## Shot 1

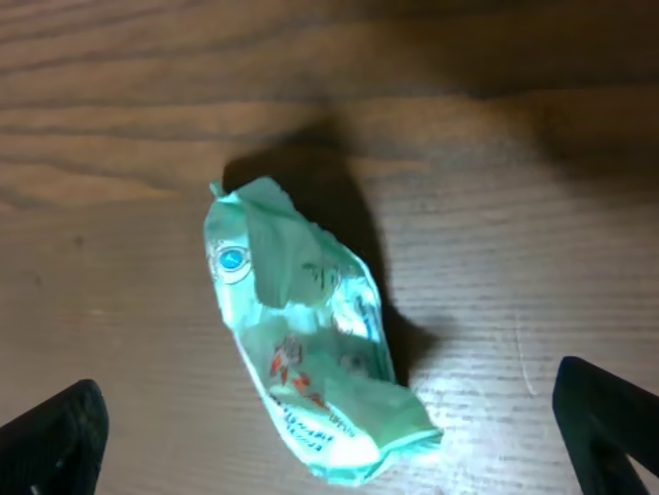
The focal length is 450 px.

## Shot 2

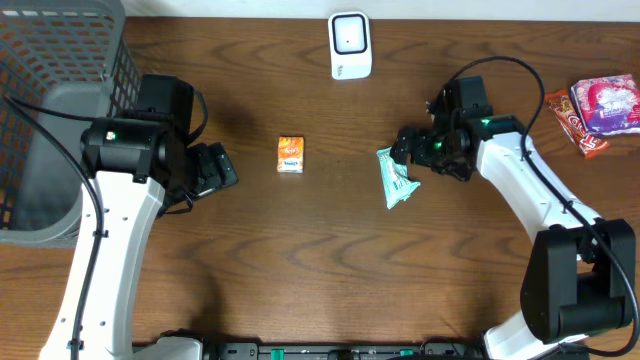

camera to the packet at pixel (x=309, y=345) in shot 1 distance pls ~5.8 in
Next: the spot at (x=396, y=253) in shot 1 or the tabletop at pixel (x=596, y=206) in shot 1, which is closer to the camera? the tabletop at pixel (x=596, y=206) in shot 1
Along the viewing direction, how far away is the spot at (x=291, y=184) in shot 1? ~6.6 in
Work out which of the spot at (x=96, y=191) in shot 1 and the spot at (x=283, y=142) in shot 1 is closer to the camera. the spot at (x=283, y=142) in shot 1
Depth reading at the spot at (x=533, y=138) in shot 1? ~5.5 in
